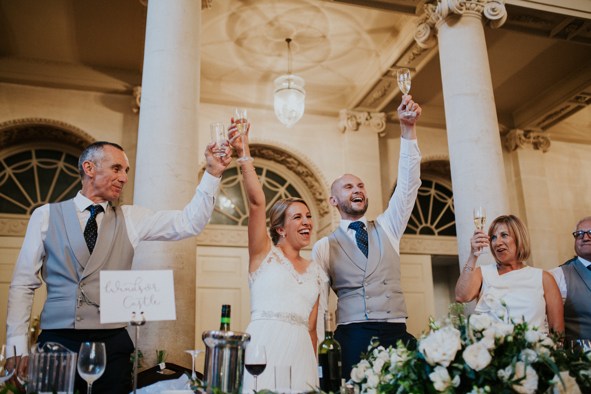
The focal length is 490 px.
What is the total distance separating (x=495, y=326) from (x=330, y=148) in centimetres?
745

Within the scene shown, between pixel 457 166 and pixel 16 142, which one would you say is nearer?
pixel 457 166

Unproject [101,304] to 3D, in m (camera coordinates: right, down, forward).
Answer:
(-0.69, 0.39, 1.77)

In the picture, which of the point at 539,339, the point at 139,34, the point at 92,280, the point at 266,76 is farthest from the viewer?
the point at 266,76

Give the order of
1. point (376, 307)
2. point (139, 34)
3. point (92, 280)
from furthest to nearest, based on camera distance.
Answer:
point (139, 34), point (376, 307), point (92, 280)

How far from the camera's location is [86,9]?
6703 mm

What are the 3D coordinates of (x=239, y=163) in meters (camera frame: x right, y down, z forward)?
(-0.28, -0.17, 2.52)

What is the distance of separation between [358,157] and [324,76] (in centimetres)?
153

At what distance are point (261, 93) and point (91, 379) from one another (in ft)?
24.7

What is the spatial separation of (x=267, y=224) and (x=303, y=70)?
284 cm

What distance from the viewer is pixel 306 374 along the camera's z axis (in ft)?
8.66

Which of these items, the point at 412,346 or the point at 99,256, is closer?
the point at 412,346

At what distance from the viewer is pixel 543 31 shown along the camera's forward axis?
655 centimetres

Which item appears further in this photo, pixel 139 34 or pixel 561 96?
pixel 561 96

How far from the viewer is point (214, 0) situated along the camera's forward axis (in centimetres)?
667

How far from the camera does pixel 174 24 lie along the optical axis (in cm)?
433

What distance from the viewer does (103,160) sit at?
8.93 feet

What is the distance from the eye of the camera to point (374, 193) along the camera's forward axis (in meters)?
8.52

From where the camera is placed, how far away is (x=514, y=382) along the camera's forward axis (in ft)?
4.70

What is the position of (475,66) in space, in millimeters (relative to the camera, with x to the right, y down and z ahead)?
(1887, -1373, 5176)

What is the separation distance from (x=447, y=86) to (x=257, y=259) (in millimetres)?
3393

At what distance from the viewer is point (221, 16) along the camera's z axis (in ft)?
23.1

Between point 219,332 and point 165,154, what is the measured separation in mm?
2568
